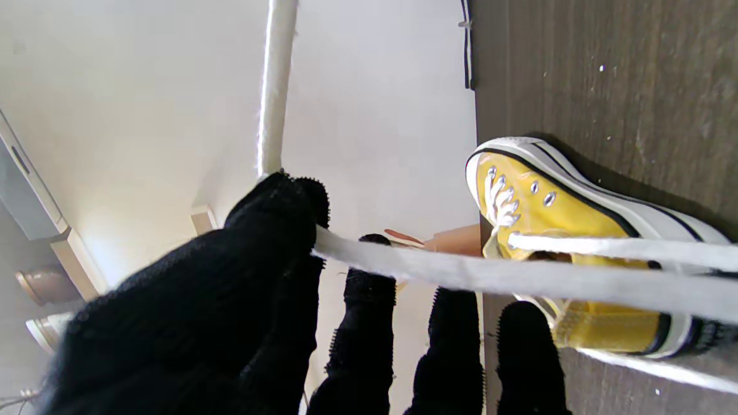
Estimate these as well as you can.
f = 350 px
Judging by eye, the shoe seen at [561, 222] is 17.7 cm from the camera.
From where the picture was taken, the surface at [500, 92] is about 31.9 cm away.
Along the camera's viewing axis, the surface at [106, 225] is 42.7 cm out.
Seen from the camera, of the surface at [497, 0] and the surface at [242, 131] the further one is the surface at [242, 131].
Out of the surface at [669, 401] and the surface at [215, 172], closest to the camera is the surface at [669, 401].
Looking through the camera, the surface at [508, 69] is about 29.7 cm away.
